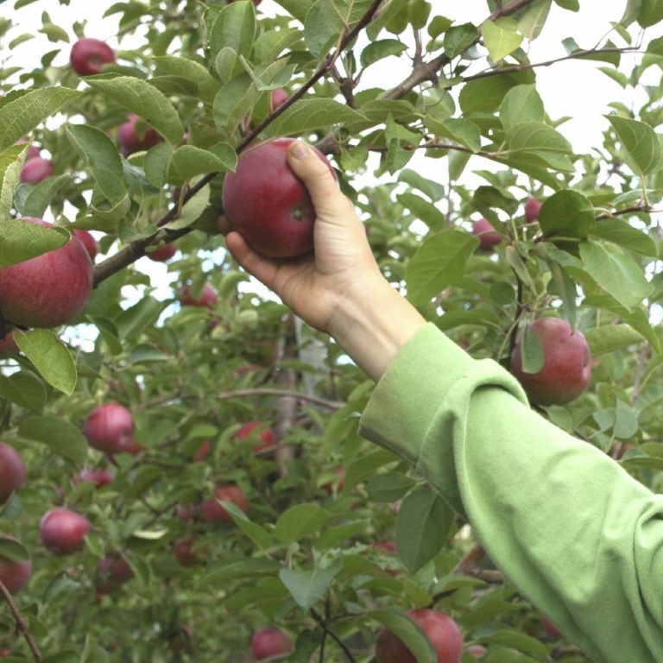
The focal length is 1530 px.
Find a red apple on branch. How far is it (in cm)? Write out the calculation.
Location: (270, 201)
Edge pixels: (254, 145), (287, 257)
Size in pixels = sqrt((287 - 254)^2 + (257 - 145)^2) = 117 px
Real size ≈ 7.8 cm
Distance from the camera = focal length * real size / size in pixels = 1530 * 7.8 / 117 = 102.0 cm
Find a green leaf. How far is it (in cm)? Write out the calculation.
Location: (312, 116)
Edge pixels: (269, 125), (356, 110)
Size in pixels = sqrt((356 - 269)^2 + (125 - 110)^2) = 88 px
Real size ≈ 5.7 cm
Distance from the camera = focal length * real size / size in pixels = 1530 * 5.7 / 88 = 99.1 cm
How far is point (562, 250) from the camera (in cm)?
112.8
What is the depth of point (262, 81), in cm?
93.5
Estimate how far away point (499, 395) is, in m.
0.893
